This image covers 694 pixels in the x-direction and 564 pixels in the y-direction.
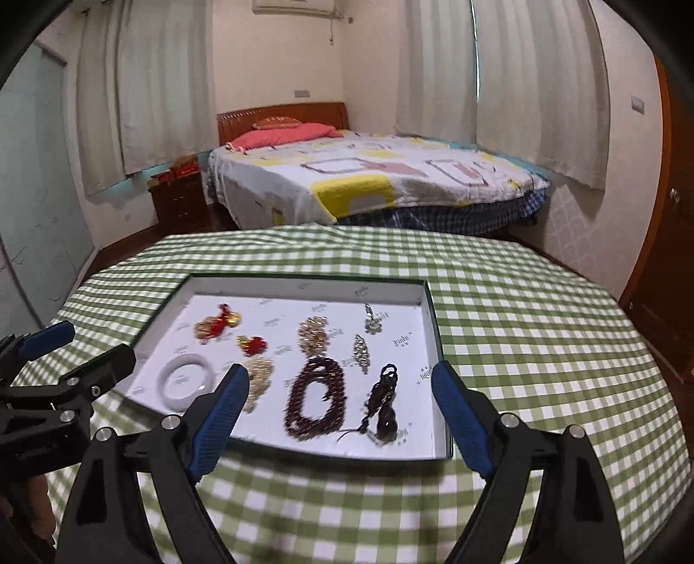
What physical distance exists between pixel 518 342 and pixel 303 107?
9.092 feet

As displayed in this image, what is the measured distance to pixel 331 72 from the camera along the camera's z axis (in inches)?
81.71

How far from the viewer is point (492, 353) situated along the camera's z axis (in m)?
0.250

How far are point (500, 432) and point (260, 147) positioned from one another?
2.146m

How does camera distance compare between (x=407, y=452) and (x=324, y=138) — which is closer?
(x=407, y=452)

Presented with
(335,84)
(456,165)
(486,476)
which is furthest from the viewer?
(335,84)

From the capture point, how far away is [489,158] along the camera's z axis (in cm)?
117.5

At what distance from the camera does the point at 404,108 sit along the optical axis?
1666mm

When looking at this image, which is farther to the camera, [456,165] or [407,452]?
[456,165]

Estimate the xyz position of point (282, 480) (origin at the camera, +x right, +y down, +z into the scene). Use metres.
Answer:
(-0.042, 0.139, 0.164)

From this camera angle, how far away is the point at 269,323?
0.305 metres

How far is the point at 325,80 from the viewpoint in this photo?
2.115 meters

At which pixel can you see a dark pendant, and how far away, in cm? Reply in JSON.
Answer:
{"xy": [383, 408], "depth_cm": 20.3}

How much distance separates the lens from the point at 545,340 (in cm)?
25.3

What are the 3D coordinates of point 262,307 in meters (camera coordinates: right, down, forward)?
(-0.096, 0.013, 0.327)

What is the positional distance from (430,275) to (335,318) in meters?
0.158

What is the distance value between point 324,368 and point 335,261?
0.646 feet

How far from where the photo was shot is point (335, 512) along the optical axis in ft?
0.472
